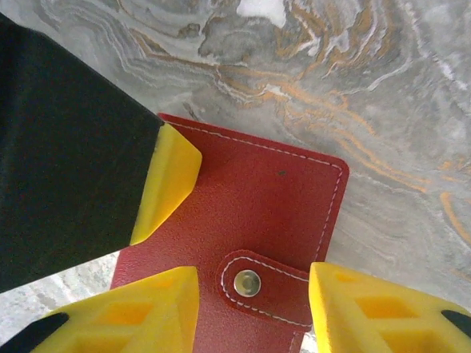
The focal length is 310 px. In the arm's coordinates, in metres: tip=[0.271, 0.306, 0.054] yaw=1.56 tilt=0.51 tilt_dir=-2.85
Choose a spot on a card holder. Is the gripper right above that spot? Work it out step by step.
Card holder: at (257, 200)
Where the gripper would land: (263, 261)
Gap right in the picture ≈ -0.002 m
Gap up in the picture ≈ 0.022 m
Picture right, in the arm's axes = (cos(yaw), sin(yaw)) = (cos(1.56), sin(1.56)) = (0.011, 1.000)
Picture up, in the arm's axes = (-sin(yaw), cos(yaw)) = (-1.000, 0.011)
Move = gap right × picture right + gap up × picture up = -0.002 × (0.011, 1.000) + 0.022 × (-1.000, 0.011) = (-0.022, -0.002) m
New position = tip + move = (0.271, 0.306) + (-0.022, -0.002) = (0.249, 0.304) m
Length of the move = √((-0.022)² + (-0.002)²) = 0.022 m
Lined up (within 0.02 m)? 0.022 ≥ 0.02, so no
